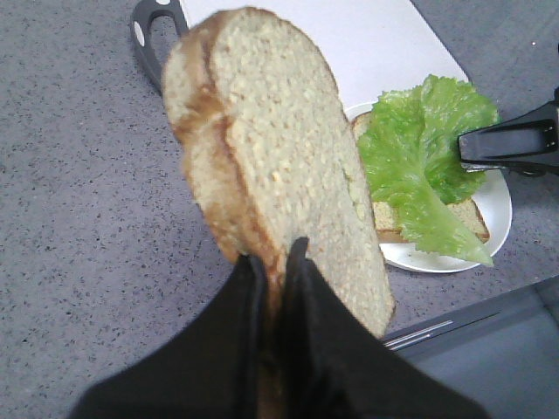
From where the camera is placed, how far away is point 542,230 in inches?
15.91

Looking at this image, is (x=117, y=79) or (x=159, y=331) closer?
(x=159, y=331)

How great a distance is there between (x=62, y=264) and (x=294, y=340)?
0.871ft

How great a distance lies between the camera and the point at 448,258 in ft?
1.195

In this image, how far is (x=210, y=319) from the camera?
85 millimetres

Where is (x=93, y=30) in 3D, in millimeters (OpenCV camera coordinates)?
(-193, -164, 444)

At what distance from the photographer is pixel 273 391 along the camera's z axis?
0.355 feet

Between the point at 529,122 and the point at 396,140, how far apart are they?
10.1 cm

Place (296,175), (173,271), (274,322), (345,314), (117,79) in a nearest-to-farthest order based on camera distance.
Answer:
1. (345,314)
2. (274,322)
3. (296,175)
4. (173,271)
5. (117,79)

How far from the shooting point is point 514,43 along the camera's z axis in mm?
575

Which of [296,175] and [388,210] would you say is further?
[388,210]

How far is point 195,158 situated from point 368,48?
1.417ft

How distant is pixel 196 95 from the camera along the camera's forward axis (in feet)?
0.380

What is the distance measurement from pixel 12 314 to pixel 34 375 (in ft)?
0.145

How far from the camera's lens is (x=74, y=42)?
0.430 meters

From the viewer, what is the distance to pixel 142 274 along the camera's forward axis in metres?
0.314

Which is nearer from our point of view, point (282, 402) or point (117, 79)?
point (282, 402)

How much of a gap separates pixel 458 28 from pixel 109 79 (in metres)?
0.441

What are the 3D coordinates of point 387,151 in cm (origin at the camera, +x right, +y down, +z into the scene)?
(9.4, -3.4, 37.7)

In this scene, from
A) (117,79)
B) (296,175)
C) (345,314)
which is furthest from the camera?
(117,79)

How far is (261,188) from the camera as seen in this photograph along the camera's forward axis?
12.0cm

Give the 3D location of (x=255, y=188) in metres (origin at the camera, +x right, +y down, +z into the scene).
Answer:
(-0.007, -0.001, 0.117)

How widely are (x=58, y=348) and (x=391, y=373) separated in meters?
0.274
